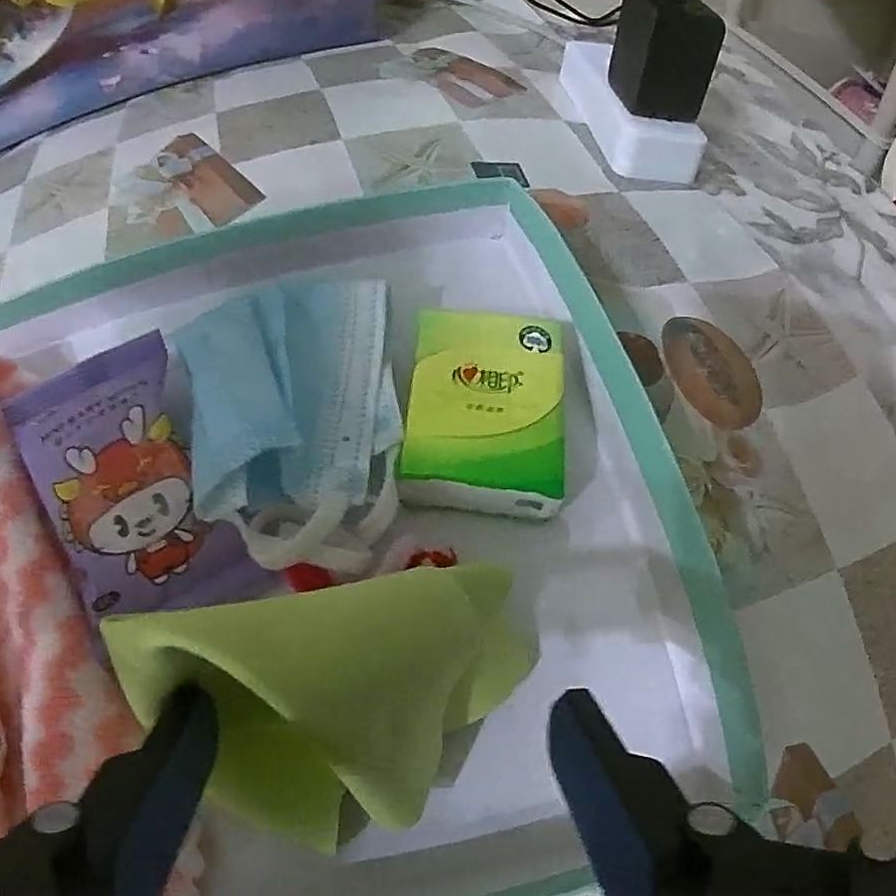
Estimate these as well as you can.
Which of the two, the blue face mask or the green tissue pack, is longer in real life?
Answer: The blue face mask
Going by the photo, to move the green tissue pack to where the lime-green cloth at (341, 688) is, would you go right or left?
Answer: Left
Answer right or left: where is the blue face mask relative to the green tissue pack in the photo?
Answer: Left
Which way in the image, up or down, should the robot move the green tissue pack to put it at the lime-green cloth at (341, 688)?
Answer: Down
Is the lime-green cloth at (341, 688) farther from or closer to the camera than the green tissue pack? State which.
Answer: Closer
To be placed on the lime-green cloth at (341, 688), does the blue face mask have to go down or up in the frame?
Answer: Down
